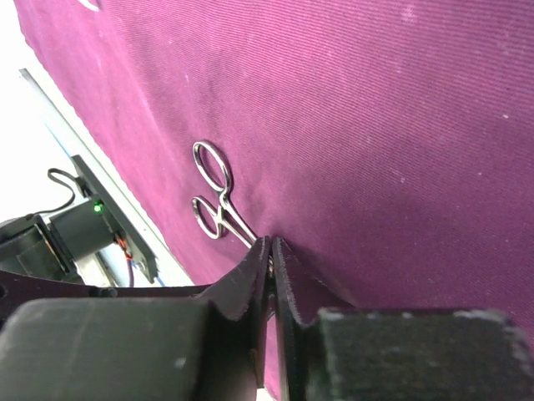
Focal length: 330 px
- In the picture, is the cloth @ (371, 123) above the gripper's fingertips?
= yes
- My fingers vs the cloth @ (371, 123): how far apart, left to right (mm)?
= right by 27
